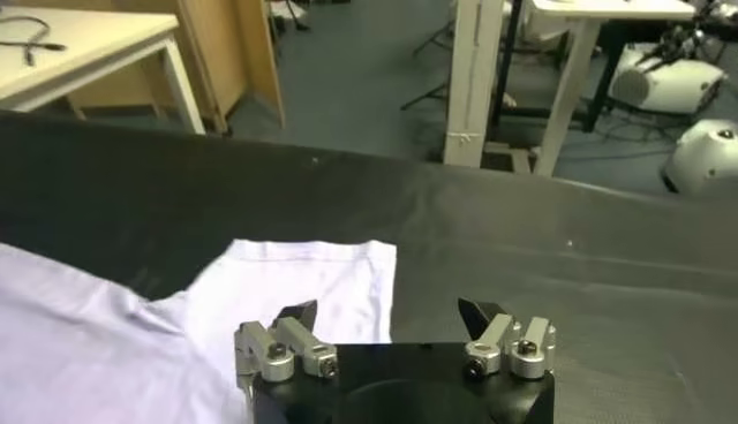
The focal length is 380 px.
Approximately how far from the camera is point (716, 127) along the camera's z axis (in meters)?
1.52

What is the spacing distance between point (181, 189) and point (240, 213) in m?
0.09

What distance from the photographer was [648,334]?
0.27 meters

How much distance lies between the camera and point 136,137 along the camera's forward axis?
51.2cm

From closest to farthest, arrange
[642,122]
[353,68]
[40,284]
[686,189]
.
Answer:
[40,284] → [686,189] → [642,122] → [353,68]

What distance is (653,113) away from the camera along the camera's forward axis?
85.48 inches

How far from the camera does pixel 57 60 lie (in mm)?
787

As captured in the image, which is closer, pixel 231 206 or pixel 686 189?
pixel 231 206

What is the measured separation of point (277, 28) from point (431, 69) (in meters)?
1.78

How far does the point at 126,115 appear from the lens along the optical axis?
2.19 m

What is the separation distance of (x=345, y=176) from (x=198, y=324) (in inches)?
8.53

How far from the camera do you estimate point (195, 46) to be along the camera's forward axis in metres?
1.81

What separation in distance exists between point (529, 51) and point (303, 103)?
1.87 metres

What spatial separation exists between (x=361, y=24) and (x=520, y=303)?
398.2cm

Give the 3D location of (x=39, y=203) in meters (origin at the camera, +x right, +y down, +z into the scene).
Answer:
(-0.363, -0.017, 0.411)

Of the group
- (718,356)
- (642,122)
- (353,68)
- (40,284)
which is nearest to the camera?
(718,356)

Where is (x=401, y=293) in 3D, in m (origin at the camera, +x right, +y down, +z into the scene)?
(0.025, 0.060, 0.308)

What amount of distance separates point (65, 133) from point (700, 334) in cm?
74.3

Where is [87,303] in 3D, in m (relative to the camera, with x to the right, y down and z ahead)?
(-0.231, 0.069, 0.306)

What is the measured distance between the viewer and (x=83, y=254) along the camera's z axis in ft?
1.16

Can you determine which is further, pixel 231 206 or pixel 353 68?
pixel 353 68

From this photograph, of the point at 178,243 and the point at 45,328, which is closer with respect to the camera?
the point at 45,328

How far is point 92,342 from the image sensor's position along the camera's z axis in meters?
0.28
